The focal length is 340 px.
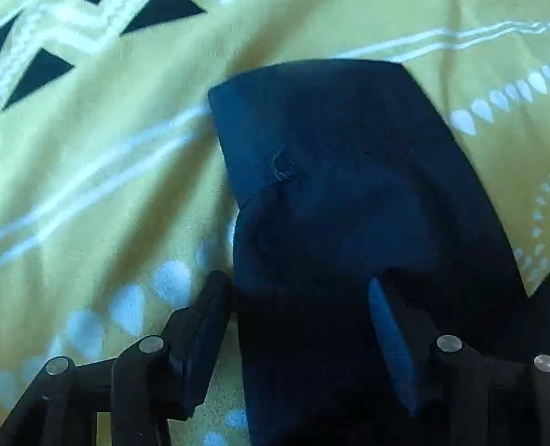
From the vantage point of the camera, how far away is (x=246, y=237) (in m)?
0.10

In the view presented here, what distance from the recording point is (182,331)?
0.265ft

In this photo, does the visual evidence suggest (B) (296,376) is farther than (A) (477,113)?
No

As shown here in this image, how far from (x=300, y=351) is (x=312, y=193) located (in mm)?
49

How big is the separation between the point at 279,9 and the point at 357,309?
11.6 centimetres

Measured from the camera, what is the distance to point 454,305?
9.8 centimetres

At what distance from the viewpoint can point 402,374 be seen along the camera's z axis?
0.234ft

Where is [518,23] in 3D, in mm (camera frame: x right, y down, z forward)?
(152, -125, 145)

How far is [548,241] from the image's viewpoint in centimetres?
10.6

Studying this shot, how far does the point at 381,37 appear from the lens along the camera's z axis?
122mm

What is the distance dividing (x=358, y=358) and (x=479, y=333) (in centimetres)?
4.3

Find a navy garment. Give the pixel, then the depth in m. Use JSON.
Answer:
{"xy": [357, 171], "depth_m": 0.106}

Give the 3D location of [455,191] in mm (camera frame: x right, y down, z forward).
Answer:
(63, -10, 107)

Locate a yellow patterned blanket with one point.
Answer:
[29,171]

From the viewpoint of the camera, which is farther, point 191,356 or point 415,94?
point 415,94

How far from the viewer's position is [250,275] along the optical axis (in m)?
0.10

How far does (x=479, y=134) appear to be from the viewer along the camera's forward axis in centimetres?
11.5

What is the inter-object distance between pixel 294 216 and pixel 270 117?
34 mm
